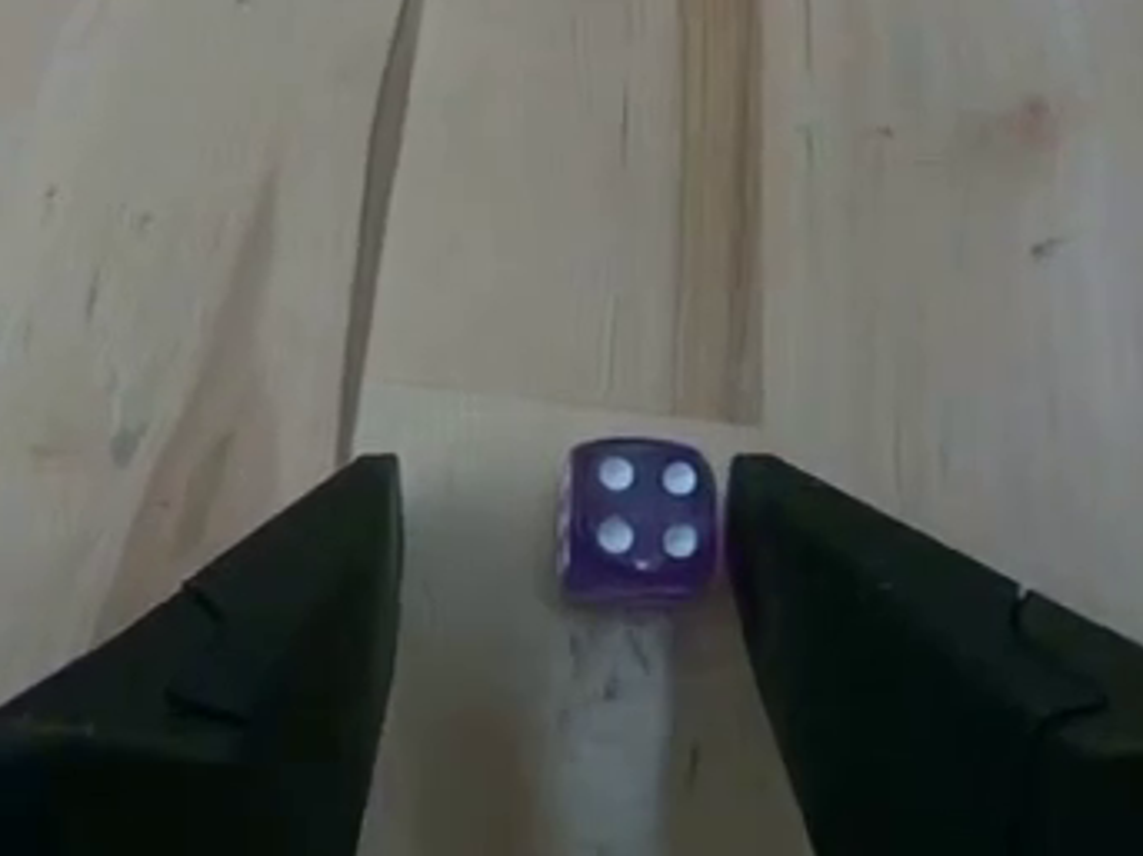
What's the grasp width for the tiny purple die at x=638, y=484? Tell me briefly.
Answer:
The true width of the tiny purple die at x=638, y=484 is 1.5 centimeters.
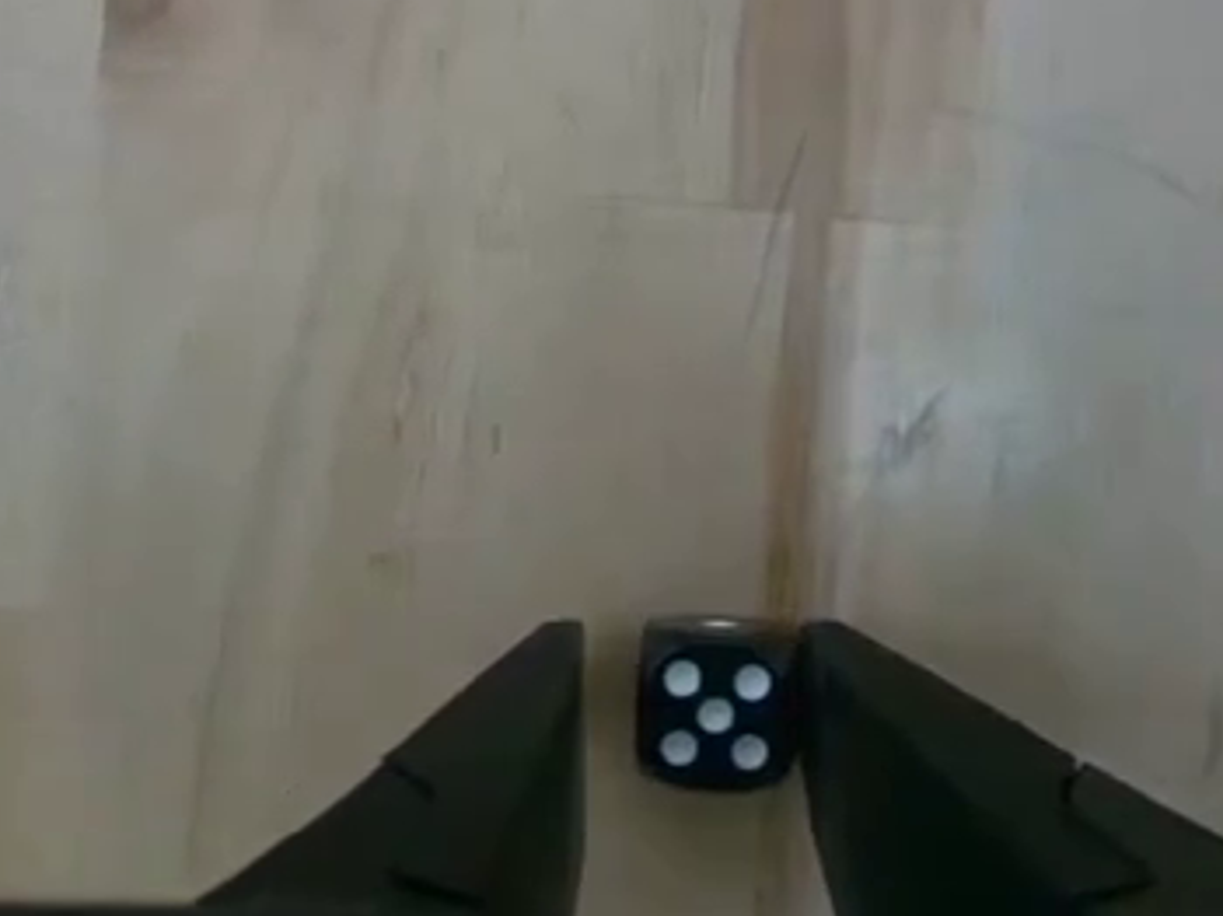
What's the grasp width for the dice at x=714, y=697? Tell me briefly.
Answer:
The true width of the dice at x=714, y=697 is 1.4 centimeters.
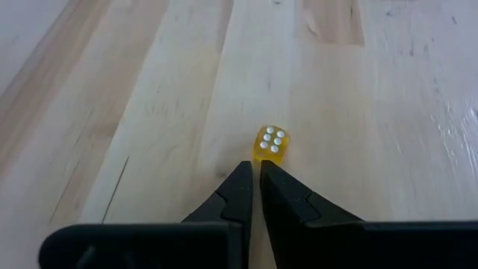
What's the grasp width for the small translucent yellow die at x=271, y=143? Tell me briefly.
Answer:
The true width of the small translucent yellow die at x=271, y=143 is 1.4 centimeters.
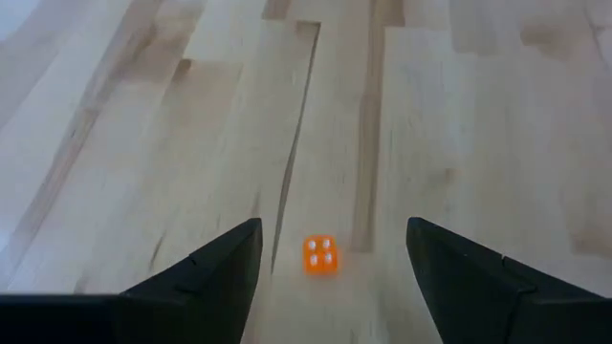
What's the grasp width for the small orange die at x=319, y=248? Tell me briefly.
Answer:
The true width of the small orange die at x=319, y=248 is 1.5 centimeters.
